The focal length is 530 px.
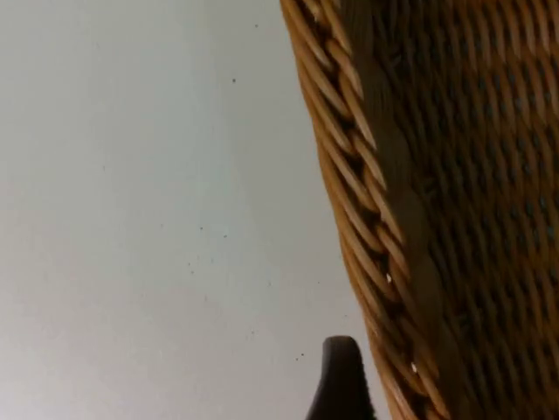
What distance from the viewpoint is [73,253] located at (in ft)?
0.695

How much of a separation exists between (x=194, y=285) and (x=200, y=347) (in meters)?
0.024

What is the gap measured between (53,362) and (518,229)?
0.180m

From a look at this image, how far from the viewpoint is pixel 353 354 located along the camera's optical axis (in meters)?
0.106

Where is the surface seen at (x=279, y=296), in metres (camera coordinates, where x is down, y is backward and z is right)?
(0.029, -0.204, -0.001)

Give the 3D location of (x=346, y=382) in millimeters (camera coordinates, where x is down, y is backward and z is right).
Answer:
(29, -94, 11)

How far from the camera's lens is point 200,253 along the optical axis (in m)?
0.208

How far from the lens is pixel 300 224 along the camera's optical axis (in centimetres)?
20.3

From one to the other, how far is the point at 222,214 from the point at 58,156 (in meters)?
0.069

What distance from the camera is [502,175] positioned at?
184mm

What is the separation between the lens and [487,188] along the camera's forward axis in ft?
0.604

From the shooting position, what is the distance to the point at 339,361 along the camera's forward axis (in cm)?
10.2

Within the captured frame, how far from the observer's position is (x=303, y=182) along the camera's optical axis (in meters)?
0.203

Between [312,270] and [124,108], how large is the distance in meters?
0.097

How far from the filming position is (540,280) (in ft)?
0.610

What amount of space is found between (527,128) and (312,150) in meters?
0.074

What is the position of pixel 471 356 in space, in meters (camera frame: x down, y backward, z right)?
(0.047, -0.184, 0.064)

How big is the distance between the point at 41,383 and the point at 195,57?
0.140m
